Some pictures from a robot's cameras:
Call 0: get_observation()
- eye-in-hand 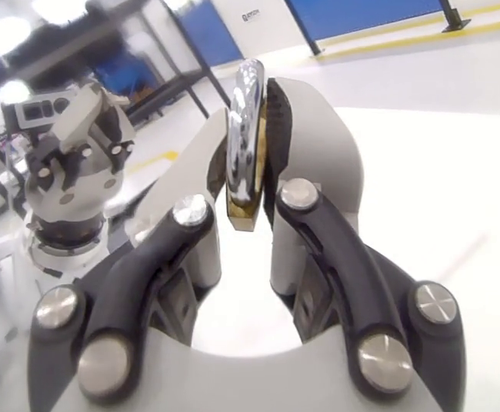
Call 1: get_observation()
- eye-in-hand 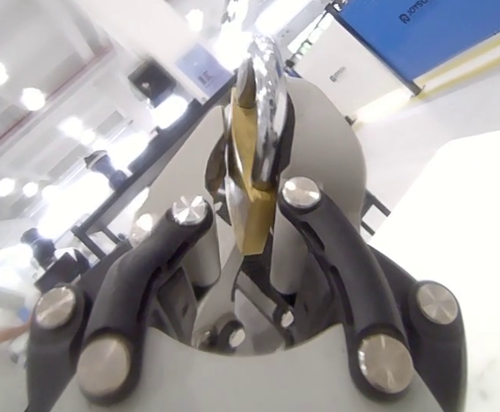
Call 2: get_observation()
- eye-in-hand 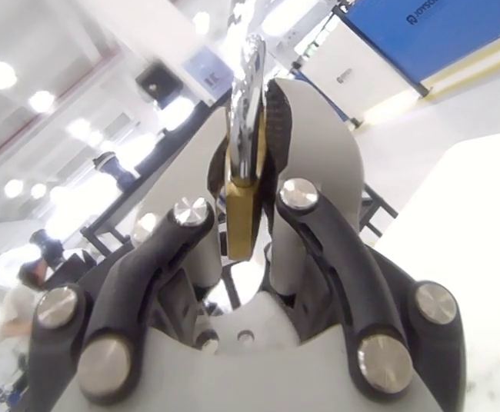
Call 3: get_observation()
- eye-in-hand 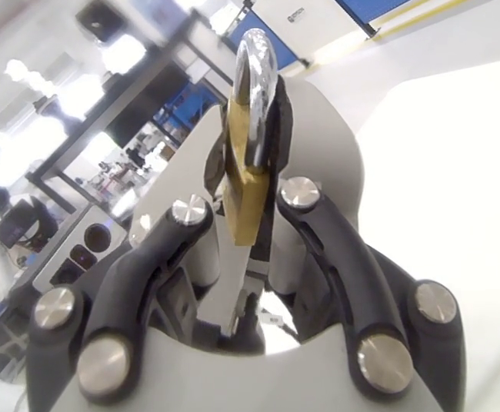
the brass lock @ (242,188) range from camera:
11 cm
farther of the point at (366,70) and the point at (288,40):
the point at (288,40)
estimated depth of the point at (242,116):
11 cm
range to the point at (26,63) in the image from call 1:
338 cm
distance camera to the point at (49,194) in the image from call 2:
558 cm
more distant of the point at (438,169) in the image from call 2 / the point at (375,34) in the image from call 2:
the point at (375,34) in the image from call 2
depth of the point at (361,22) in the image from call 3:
301 cm
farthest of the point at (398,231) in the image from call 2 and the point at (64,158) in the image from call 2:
the point at (64,158) in the image from call 2
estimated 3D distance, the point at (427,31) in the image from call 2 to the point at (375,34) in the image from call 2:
49 cm
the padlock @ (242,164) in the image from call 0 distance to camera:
11 cm
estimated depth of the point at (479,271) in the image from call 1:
42 cm
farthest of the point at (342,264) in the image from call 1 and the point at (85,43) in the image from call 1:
the point at (85,43) in the image from call 1
